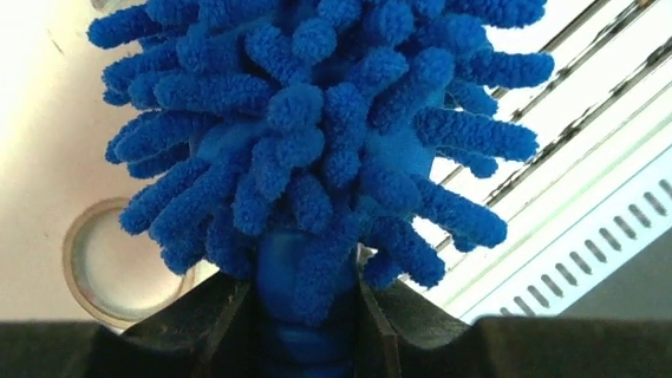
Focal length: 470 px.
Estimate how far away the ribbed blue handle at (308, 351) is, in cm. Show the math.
Actual span ≈ 2.2 cm
Edge pixels: (255, 350), (352, 352)
Apparent span = √((352 − 255)² + (352 − 350)²) = 97 px
Depth = focal length × actual span / apparent span = 470 × 2.2 / 97 = 10.7 cm
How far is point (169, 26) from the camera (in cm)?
10.6
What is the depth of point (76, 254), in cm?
31.7
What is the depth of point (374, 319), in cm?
8.2
